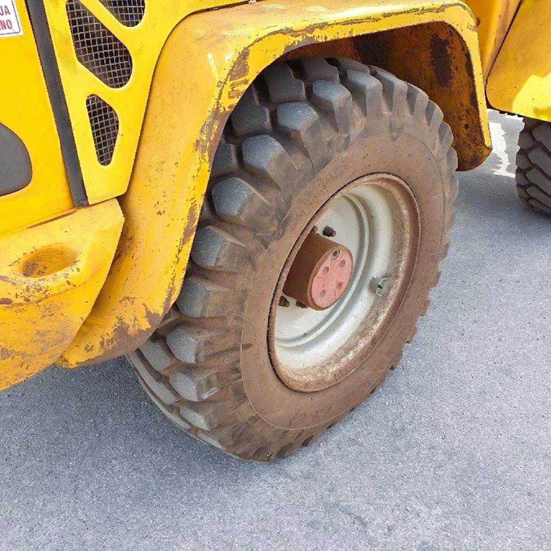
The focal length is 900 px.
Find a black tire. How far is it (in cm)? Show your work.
Location: (259, 218)
Endpoints: (190, 433), (369, 66)
Apparent size = sqrt((369 - 190)^2 + (433 - 66)^2) = 408 px
Actual size: about 95.2 cm
Distance = focal length * actual size / apparent size = 900 * 95.2 / 408 = 210.0 cm
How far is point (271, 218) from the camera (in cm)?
203.0
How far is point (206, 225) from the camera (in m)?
2.015
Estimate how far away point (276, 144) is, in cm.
200.5
